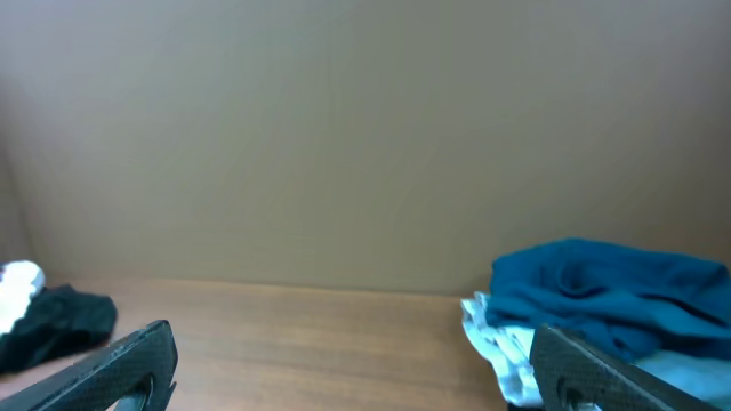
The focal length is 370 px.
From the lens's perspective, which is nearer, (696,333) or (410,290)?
(696,333)

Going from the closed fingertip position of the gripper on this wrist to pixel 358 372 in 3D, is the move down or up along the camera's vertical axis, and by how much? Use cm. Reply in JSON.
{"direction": "down", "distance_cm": 17.4}

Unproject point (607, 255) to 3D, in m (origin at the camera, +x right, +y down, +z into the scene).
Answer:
(0.308, 0.064, 0.462)

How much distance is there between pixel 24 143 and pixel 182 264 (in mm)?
438

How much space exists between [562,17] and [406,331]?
47.8 cm

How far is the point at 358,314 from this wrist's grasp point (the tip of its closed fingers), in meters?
0.521

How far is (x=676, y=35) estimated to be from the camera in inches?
18.03

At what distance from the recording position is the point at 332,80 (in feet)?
1.912

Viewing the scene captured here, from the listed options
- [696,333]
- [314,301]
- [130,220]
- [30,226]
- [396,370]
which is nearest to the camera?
[696,333]

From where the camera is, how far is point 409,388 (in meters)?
0.425

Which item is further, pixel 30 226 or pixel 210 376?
pixel 30 226

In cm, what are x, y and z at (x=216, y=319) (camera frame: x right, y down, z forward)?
(-24.3, 19.1, 61.5)

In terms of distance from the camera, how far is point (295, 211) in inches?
26.40

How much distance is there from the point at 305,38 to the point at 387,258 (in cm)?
38.5

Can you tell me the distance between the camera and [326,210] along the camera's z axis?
0.653 meters

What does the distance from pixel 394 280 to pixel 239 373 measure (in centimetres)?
29.7

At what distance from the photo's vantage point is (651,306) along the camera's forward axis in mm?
359

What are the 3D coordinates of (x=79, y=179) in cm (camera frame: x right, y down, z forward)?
(-60.4, -5.3, 78.4)

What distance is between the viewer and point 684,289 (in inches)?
16.66

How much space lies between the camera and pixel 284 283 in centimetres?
72.3

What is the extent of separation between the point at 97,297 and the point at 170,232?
17.0cm

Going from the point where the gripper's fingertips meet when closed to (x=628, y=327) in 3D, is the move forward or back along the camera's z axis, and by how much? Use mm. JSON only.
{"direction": "forward", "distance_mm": 258}

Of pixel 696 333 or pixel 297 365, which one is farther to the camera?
pixel 297 365

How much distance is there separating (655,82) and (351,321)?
1.751ft

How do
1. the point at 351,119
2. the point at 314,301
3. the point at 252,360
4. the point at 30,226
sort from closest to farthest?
the point at 252,360
the point at 351,119
the point at 314,301
the point at 30,226

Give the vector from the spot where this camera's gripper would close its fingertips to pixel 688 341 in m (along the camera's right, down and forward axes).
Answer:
(0.309, 0.095, 0.252)

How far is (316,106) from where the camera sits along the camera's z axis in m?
0.602
